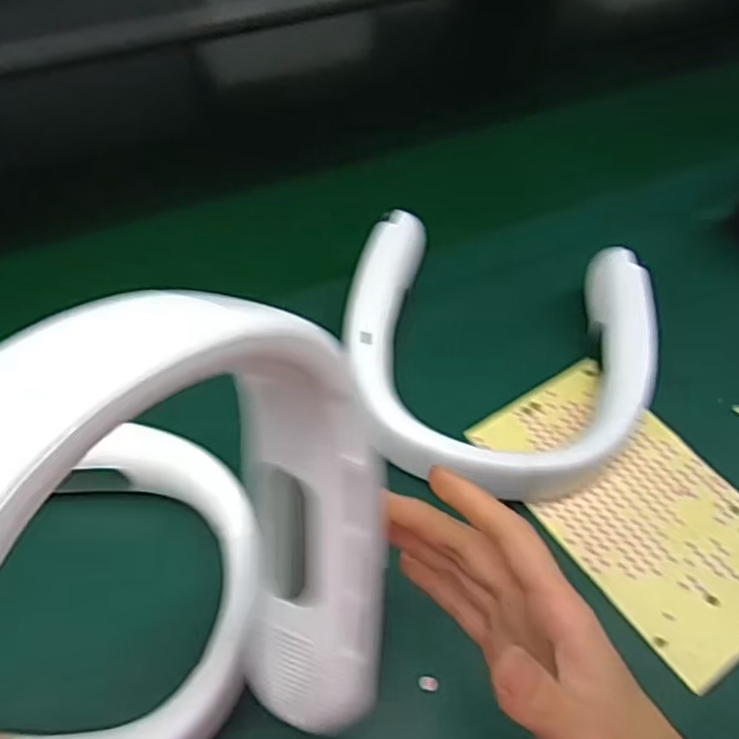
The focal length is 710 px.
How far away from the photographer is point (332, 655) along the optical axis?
0.279 metres

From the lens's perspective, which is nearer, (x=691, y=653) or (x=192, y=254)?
(x=691, y=653)

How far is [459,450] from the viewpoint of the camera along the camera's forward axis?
1.328 ft

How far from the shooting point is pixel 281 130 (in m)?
2.033

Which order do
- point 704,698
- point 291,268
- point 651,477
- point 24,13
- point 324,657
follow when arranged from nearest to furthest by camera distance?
point 324,657, point 704,698, point 651,477, point 291,268, point 24,13

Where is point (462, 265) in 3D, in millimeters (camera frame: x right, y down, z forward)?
(72, -80, 549)

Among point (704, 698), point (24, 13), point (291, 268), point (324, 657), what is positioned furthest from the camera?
point (24, 13)

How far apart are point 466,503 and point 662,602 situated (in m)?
0.180

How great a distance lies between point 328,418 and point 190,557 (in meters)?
0.204

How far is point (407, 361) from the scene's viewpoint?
0.505m

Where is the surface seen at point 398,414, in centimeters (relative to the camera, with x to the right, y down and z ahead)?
(1.7, 2.6, 41.4)

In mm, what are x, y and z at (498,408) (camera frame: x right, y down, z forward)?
(86, 26, 472)

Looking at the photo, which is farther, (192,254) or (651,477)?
(192,254)

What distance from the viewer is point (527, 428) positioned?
0.462 meters

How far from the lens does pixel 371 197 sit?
0.666 m

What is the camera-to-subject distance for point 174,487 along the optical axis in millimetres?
401

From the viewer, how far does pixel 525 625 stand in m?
0.289

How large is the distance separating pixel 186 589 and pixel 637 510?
0.268 m

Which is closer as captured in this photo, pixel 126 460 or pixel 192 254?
pixel 126 460

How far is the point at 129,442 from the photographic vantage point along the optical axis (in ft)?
1.304

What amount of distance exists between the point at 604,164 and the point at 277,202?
1.003 ft

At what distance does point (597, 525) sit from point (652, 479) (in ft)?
0.175

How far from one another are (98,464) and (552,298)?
12.88 inches
